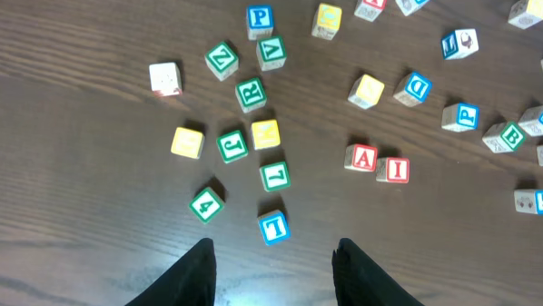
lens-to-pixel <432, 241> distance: 39.7 cm.
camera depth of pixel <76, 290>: 34.3 cm.
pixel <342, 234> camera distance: 38.4 cm.
